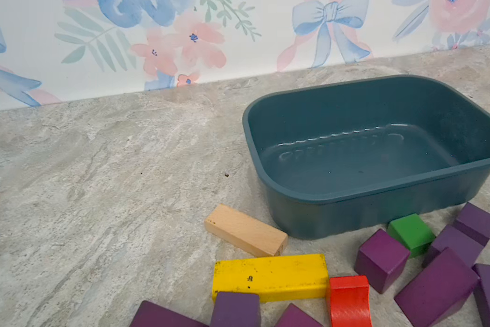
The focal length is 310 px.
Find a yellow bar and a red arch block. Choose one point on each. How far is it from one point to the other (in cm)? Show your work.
Yellow bar: at (270, 275), depth ≈ 24.6 cm
Red arch block: at (352, 325), depth ≈ 22.0 cm
Difference in the image plane ≈ 6.4 cm
Depth difference = 24.6 - 22.0 = 2.6 cm
Total distance = √(difference in the image plane² + depth difference²) = √(6.4² + 2.6²) = 6.9 cm
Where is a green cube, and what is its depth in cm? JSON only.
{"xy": [412, 232], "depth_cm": 27.4}
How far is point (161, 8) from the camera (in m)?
0.474
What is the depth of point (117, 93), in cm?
52.4
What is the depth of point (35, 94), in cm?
49.2
